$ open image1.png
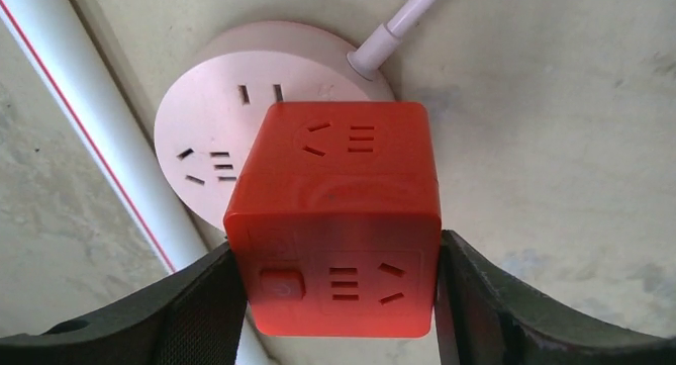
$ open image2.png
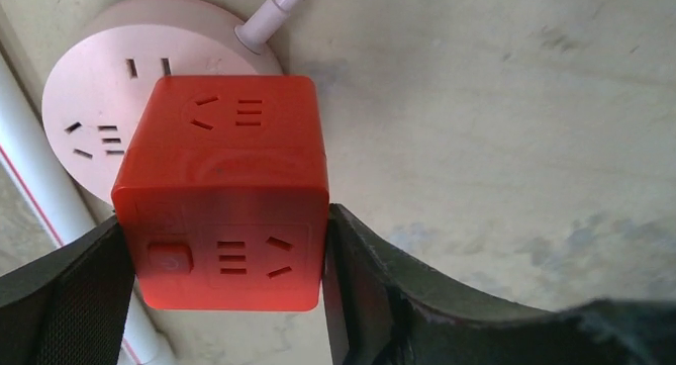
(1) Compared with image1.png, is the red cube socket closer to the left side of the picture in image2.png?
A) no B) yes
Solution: B
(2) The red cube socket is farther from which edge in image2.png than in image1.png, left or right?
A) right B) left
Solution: A
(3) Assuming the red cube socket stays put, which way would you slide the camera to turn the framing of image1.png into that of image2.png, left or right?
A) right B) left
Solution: A
